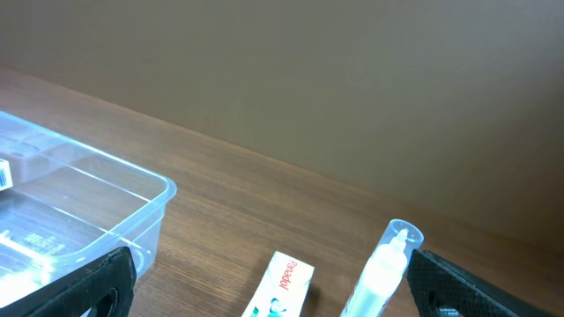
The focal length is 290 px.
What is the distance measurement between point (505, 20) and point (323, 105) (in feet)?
1.06

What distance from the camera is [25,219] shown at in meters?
0.32

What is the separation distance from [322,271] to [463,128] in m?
0.39

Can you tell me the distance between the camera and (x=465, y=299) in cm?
6.9

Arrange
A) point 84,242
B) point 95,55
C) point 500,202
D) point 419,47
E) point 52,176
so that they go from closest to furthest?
1. point 84,242
2. point 52,176
3. point 419,47
4. point 500,202
5. point 95,55

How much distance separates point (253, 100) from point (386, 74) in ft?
0.88

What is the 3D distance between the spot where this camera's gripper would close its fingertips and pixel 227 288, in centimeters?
24.9

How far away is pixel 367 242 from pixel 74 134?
549 mm

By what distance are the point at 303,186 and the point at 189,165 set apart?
8.77 inches

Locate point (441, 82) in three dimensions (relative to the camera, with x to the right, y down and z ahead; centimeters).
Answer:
(29.2, -13.6, 51.3)

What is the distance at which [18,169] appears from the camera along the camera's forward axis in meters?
0.36

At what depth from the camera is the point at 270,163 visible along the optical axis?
0.62 metres

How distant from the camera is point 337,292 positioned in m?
0.35

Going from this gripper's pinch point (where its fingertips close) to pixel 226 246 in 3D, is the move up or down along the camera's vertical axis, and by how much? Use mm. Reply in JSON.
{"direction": "down", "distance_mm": 80}

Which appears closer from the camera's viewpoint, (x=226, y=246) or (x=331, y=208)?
(x=226, y=246)

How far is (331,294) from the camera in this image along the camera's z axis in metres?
0.34

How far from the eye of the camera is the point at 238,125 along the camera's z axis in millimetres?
637

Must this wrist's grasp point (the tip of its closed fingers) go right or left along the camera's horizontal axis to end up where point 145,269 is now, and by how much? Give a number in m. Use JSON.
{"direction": "left", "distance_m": 0.141}

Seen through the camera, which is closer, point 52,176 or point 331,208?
point 52,176

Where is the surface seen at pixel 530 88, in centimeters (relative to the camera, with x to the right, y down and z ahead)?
(43.2, -11.9, 48.6)

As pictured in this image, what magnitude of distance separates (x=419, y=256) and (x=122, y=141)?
569 mm

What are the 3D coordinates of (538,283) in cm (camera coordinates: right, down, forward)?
(43.9, 21.3, 48.0)

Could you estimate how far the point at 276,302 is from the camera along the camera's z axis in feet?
0.91

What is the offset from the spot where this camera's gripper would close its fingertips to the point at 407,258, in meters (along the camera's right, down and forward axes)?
(0.111, 0.052, 0.151)

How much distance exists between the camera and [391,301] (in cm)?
35.5

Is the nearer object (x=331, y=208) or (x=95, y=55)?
(x=331, y=208)

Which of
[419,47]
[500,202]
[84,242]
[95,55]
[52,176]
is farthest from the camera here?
[95,55]
